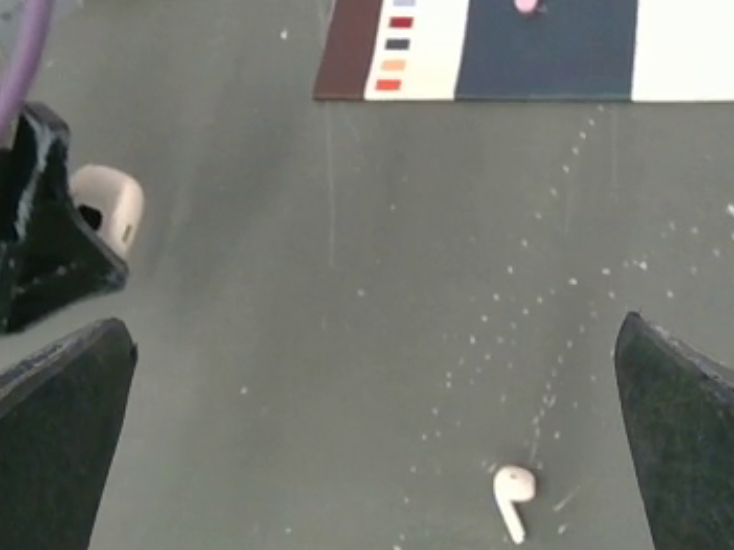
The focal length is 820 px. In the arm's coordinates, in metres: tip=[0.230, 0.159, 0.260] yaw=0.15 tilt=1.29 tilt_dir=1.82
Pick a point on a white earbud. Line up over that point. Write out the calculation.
White earbud: pixel (515, 484)
Where the gripper would land: (542, 476)
Gap right in the picture ≈ -0.011 m
Gap up in the picture ≈ -0.003 m
Picture right, in the arm's axes = (cos(yaw), sin(yaw)) = (cos(0.15), sin(0.15)) = (0.989, 0.149)
Picture up, in the arm's axes = (-sin(yaw), cos(yaw)) = (-0.149, 0.989)
Move = gap right × picture right + gap up × picture up = -0.011 × (0.989, 0.149) + (-0.003) × (-0.149, 0.989) = (-0.010, -0.005) m
Goal = tip + move = (0.230, 0.159) + (-0.010, -0.005) = (0.220, 0.154) m
Length of the move = √((-0.010)² + (-0.005)²) = 0.011 m
Lined up before the move (within 0.02 m)? 0.011 < 0.02, so yes
